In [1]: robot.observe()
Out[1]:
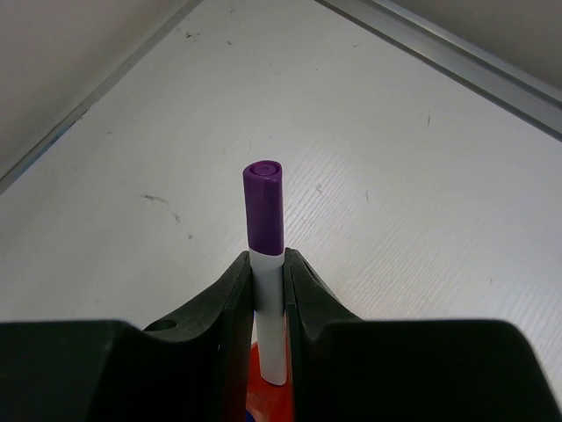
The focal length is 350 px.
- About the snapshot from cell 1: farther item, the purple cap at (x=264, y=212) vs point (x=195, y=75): point (x=195, y=75)
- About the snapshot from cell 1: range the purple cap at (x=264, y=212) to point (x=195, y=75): 288 millimetres
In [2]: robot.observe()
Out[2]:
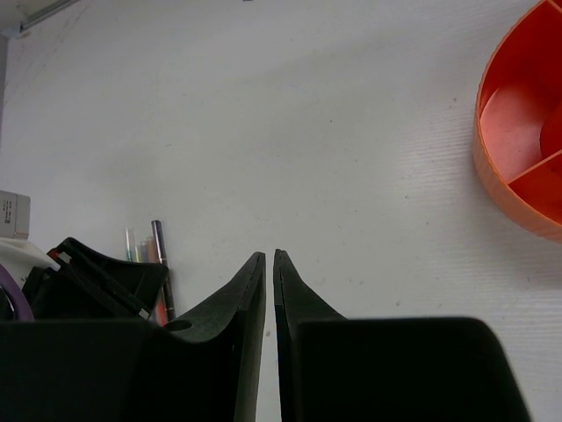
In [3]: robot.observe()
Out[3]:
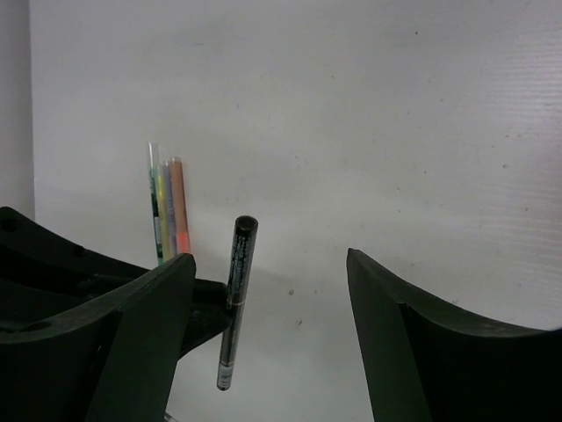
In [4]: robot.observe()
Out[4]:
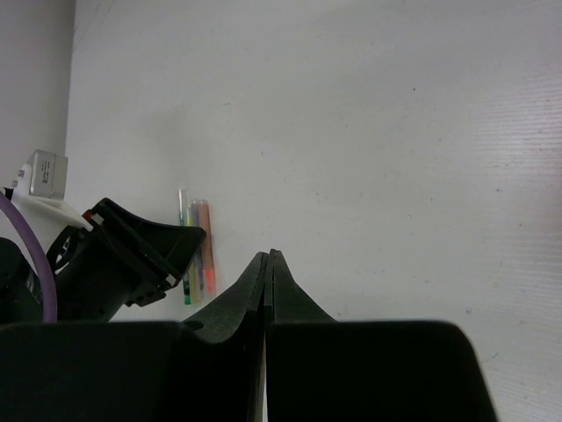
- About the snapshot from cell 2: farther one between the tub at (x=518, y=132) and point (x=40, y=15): point (x=40, y=15)
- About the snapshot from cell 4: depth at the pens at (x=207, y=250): 399 millimetres
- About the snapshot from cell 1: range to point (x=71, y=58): 328 millimetres
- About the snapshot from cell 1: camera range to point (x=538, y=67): 329 millimetres
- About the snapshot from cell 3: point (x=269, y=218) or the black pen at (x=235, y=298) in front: the black pen at (x=235, y=298)
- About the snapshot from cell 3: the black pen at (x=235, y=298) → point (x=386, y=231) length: 130 millimetres
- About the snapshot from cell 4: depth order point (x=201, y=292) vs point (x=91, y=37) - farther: point (x=91, y=37)
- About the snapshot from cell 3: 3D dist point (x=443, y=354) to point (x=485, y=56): 208 millimetres
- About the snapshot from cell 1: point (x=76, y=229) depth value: 311 millimetres
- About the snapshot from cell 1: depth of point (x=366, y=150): 311 millimetres
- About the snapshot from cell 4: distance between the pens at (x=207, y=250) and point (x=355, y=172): 194 millimetres
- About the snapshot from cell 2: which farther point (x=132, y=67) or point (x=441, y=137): point (x=132, y=67)
